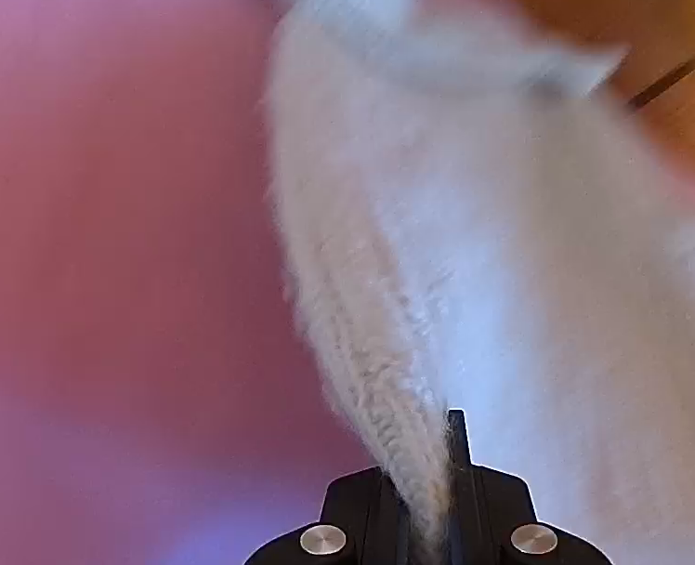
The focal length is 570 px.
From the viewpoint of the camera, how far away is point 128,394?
6.37 inches

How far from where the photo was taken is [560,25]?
0.618 meters

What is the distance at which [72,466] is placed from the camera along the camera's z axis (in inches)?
5.61

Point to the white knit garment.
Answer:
(503, 263)

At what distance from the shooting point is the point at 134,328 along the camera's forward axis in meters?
0.172

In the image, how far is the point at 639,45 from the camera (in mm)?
631

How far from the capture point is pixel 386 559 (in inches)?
3.08

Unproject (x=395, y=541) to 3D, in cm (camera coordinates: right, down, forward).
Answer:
(0.7, 4.0, 8.2)

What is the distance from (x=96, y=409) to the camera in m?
0.154

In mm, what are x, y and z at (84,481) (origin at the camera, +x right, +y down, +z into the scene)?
(-75, 55, 142)

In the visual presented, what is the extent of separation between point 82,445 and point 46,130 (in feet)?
0.369

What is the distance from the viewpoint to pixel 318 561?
7.5 centimetres

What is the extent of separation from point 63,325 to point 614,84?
2.478 ft

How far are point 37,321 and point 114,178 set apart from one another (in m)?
0.061
